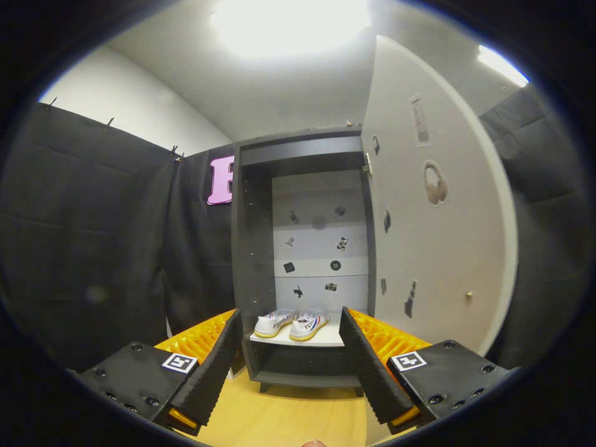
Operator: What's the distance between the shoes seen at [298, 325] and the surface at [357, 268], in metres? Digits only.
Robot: 0.329
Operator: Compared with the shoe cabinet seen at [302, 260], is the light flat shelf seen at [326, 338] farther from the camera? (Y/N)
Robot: N
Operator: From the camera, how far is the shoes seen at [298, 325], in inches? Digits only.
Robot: 17.6
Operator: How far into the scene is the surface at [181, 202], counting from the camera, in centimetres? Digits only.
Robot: 105.9
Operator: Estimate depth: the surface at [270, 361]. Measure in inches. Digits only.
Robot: 21.7
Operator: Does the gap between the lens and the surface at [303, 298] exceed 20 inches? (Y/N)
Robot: Y
